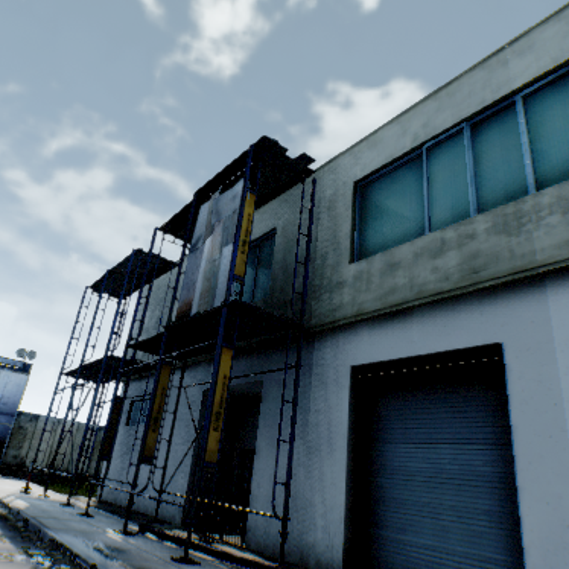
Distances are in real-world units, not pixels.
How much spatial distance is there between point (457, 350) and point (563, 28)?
6190mm

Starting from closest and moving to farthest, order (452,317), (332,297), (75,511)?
(452,317)
(332,297)
(75,511)

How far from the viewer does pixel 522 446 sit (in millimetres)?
7731

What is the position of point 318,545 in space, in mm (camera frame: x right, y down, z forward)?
(613, 5160, 10327)

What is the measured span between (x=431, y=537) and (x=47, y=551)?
6554 mm

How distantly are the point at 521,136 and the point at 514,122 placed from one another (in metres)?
0.44

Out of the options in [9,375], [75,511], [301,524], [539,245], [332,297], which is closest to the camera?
[539,245]

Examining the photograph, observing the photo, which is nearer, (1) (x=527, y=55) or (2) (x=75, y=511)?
(1) (x=527, y=55)

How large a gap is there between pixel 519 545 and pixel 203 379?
10.8 meters

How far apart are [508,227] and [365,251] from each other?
3709 mm

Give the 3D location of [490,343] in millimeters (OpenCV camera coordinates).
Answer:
(3388, 926, 8598)

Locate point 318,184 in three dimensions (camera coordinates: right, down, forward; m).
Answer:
(0.93, -2.96, 14.12)

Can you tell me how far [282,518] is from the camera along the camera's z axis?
999cm

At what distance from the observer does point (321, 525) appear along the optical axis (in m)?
10.4

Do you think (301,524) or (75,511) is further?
(75,511)

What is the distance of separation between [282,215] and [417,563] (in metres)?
9.71

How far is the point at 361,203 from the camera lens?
12615 mm

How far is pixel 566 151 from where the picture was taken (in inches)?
336

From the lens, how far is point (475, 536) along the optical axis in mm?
8251

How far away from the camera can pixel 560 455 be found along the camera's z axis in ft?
24.0

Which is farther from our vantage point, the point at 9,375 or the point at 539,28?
the point at 9,375

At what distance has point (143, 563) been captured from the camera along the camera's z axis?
308 inches

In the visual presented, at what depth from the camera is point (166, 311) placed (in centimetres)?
2097
